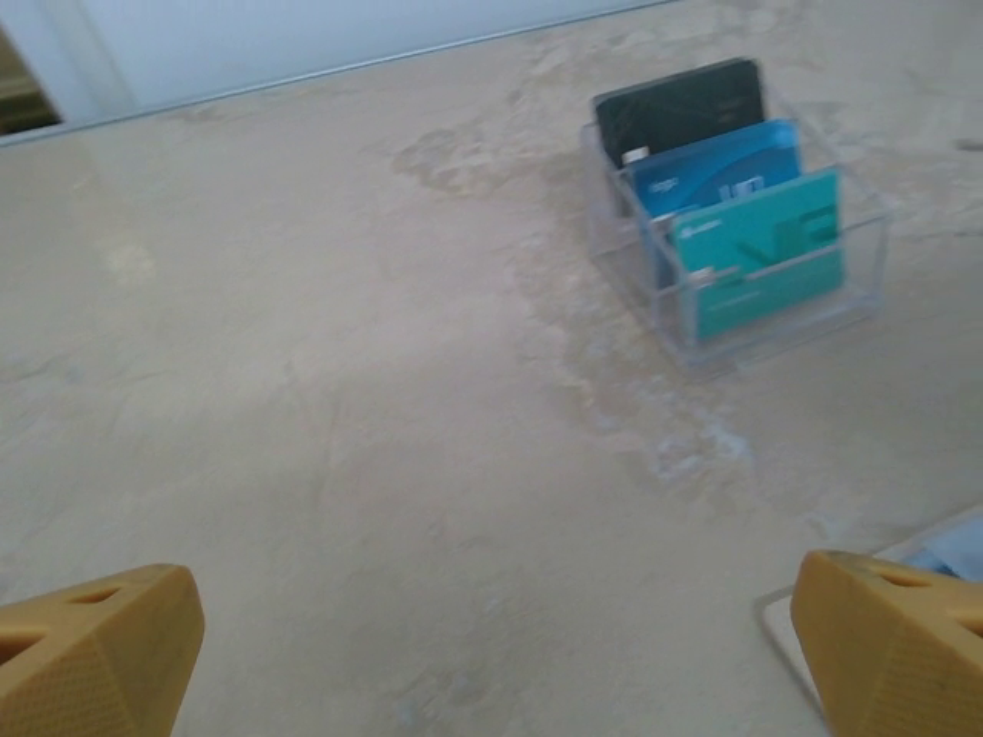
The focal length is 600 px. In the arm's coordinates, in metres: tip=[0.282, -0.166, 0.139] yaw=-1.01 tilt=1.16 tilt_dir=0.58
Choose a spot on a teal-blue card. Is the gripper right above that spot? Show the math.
Teal-blue card: pixel (734, 238)
Spot straight below the gripper: (509, 727)
Error right in the picture ≈ 0.105 m
Error up in the picture ≈ 0.178 m
Picture right, in the arm's axes = (cos(yaw), sin(yaw)) = (cos(-1.01), sin(-1.01)) = (0.532, -0.847)
Picture up, in the arm's axes = (-sin(yaw), cos(yaw)) = (0.847, 0.532)
Move = error right × picture right + error up × picture up = 0.105 × (0.532, -0.847) + 0.178 × (0.847, 0.532) = (0.207, 0.006) m
Target = tip + move = (0.282, -0.166) + (0.207, 0.006) = (0.489, -0.160) m
Distance to move = √(0.207² + 0.006²) = 0.207 m
Lined up (within 0.02 m)? 0.207 ≥ 0.02, so no
